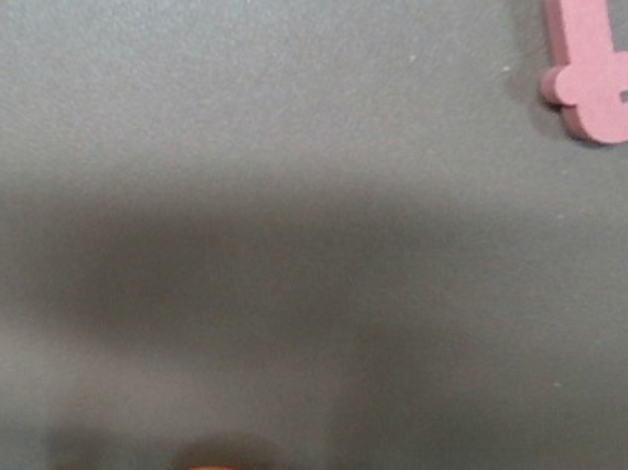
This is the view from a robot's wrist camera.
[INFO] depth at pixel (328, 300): 148 millimetres
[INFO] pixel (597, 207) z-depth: 152 millimetres
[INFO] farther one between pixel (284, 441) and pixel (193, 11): pixel (284, 441)
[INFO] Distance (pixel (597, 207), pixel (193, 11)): 90 millimetres
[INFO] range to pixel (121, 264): 140 millimetres
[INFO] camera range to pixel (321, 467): 157 millimetres
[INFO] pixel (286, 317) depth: 148 millimetres
